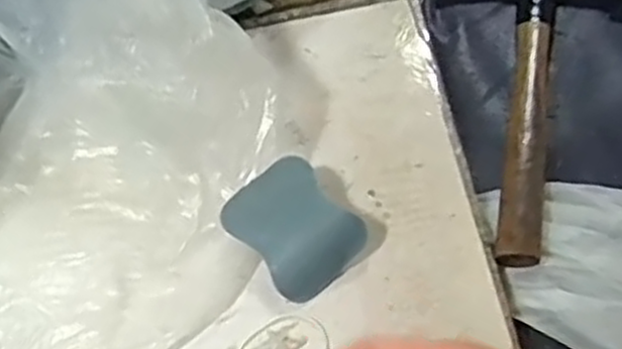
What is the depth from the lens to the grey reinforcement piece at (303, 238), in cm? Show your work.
Opposite edges: (252, 180), (339, 276)
Actual span across the view ≈ 7.3 cm
Apparent span = √((339 - 252)² + (276 - 180)²) = 130 px
Focal length ≈ 790 px
Distance = focal length · actual span / apparent span = 790 · 7.3 / 130 = 44.4 cm
